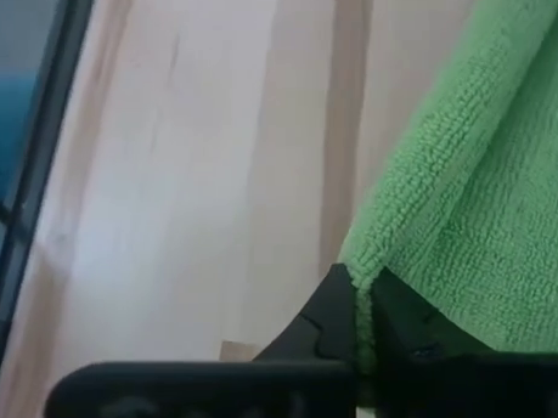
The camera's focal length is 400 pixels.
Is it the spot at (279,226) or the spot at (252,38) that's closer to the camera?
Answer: spot at (279,226)
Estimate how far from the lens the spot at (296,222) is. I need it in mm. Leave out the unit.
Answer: 167
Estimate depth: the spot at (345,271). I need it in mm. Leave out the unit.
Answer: 97
